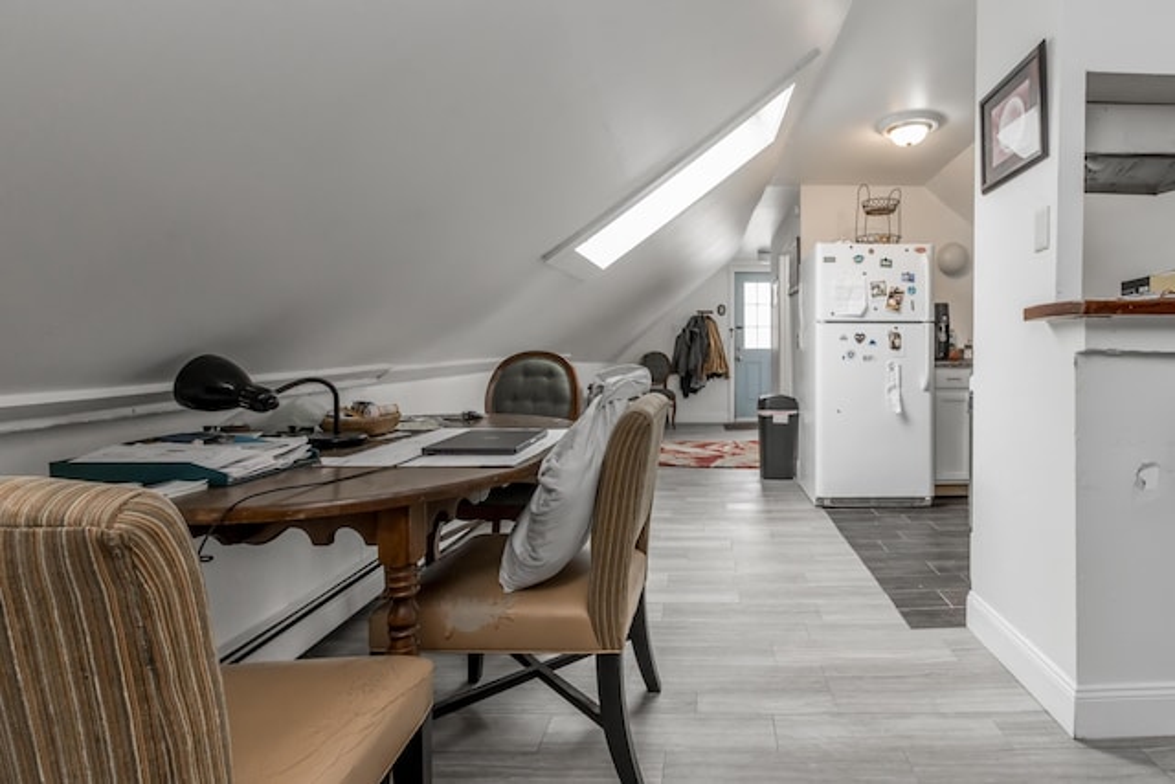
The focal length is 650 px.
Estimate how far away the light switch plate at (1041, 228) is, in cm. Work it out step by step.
Opposite edges: (1041, 206), (1041, 252)
Real size ≈ 12.1 cm
Size in pixels = 252 − 206 = 46 px
Depth = focal length × real size ÷ size in pixels = 650 × 12.1 ÷ 46 = 171.0 cm
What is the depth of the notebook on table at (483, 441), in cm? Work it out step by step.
Opposite edges: (422, 452), (545, 430)
Real size ≈ 29.3 cm
Size in pixels = √((545 − 422)² + (452 − 430)²) = 125 px
Depth = focal length × real size ÷ size in pixels = 650 × 29.3 ÷ 125 = 152.4 cm
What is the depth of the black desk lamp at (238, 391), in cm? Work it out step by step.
Opposite edges: (172, 393), (362, 438)
Real size ≈ 39.5 cm
Size in pixels = √((362 − 172)² + (438 − 393)²) = 195 px
Depth = focal length × real size ÷ size in pixels = 650 × 39.5 ÷ 195 = 131.7 cm
